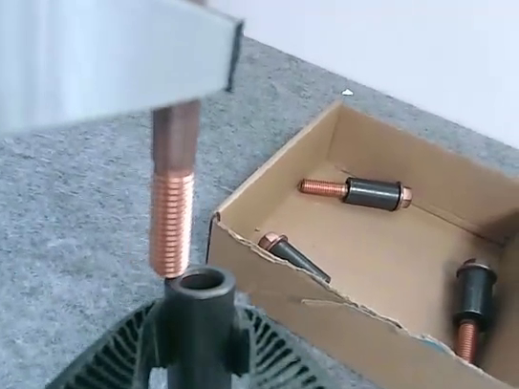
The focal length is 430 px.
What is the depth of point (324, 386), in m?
0.089
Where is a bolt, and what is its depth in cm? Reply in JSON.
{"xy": [390, 196], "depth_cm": 29.3}
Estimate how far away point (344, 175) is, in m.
0.324
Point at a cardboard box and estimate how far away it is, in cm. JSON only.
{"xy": [454, 222], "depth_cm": 30.1}
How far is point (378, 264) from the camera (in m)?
0.268
